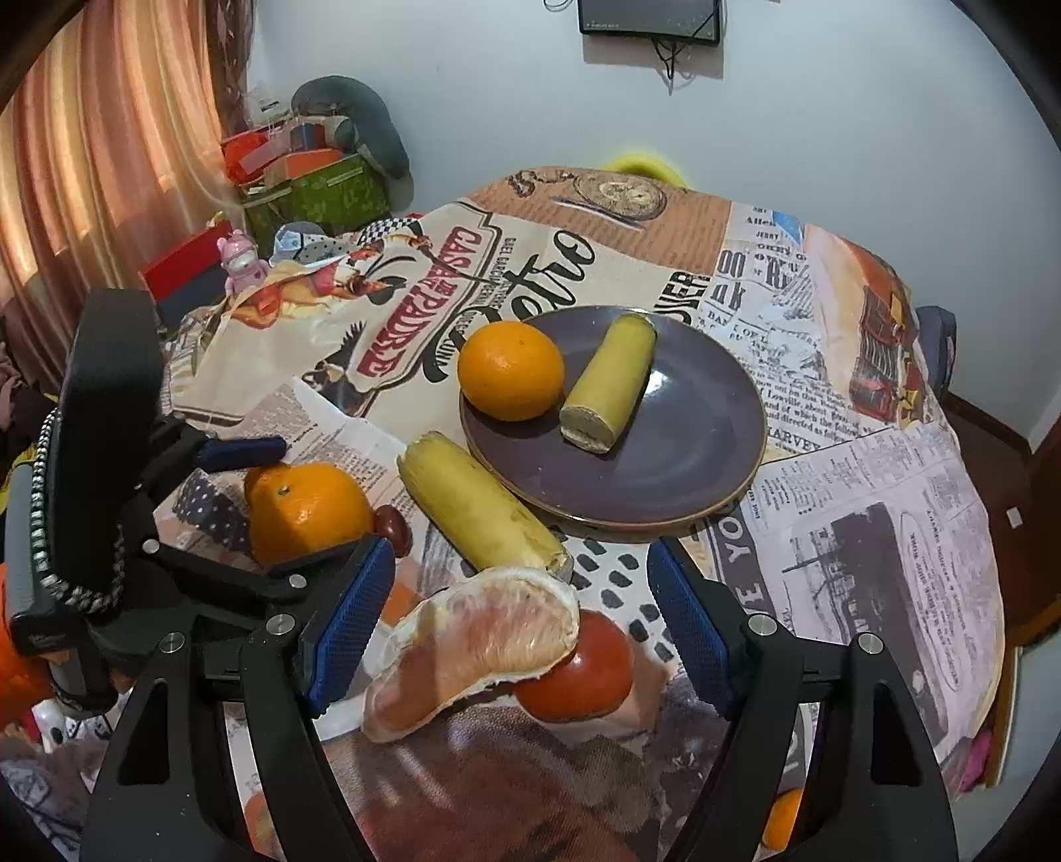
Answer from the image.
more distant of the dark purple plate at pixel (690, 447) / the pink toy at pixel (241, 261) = pink toy
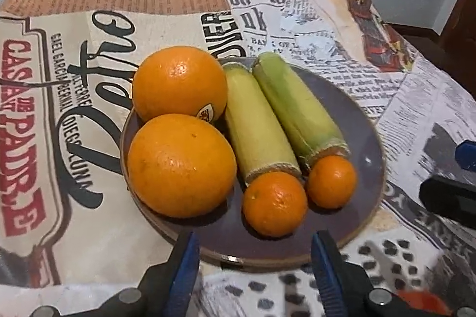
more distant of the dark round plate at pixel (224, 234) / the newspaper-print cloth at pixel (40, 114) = newspaper-print cloth
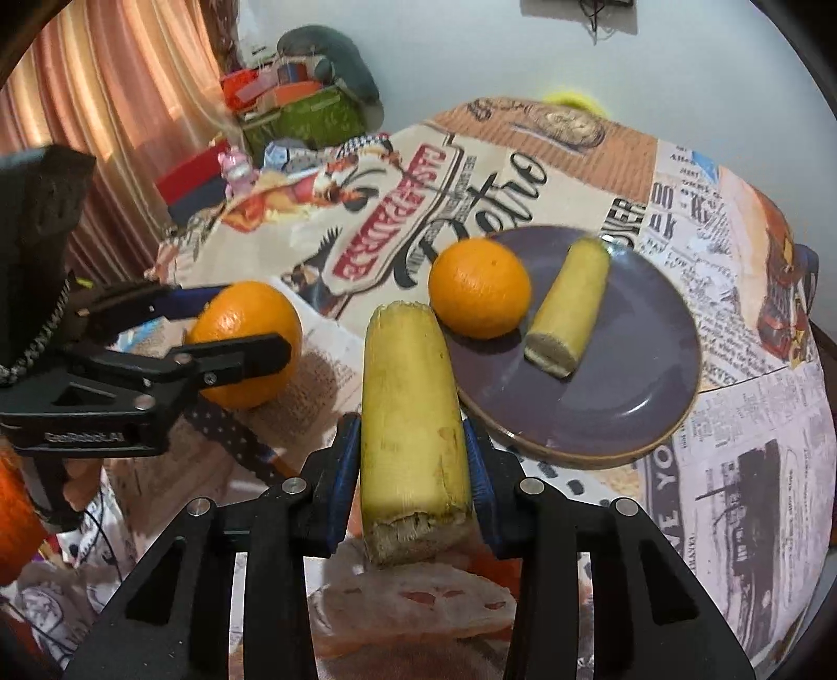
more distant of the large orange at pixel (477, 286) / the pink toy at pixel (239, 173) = pink toy
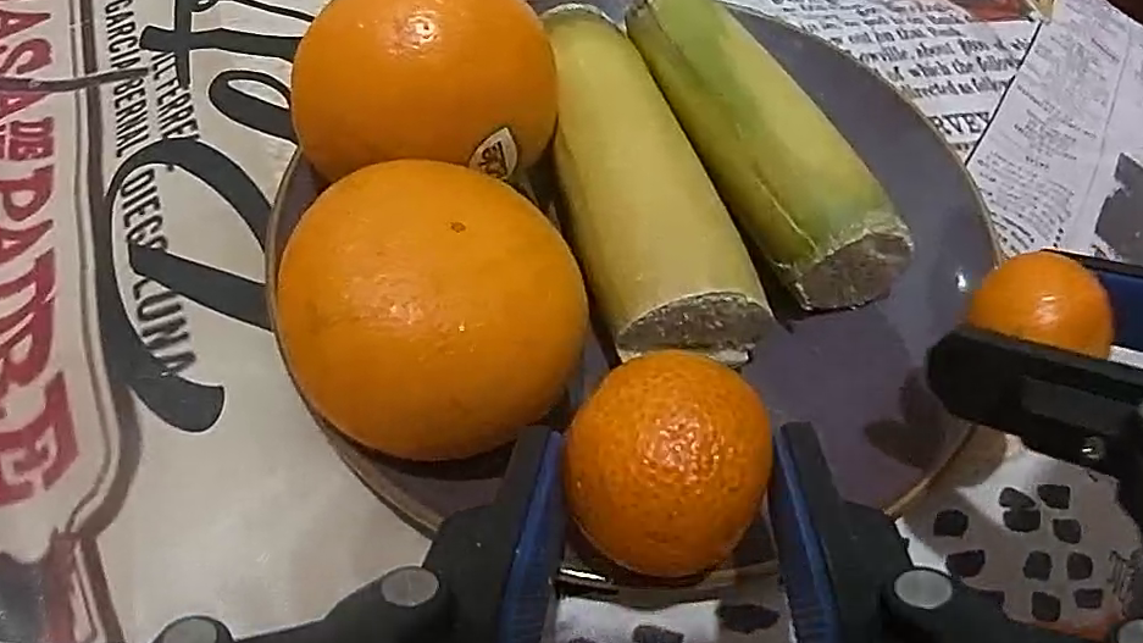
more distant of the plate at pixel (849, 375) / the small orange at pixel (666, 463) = plate
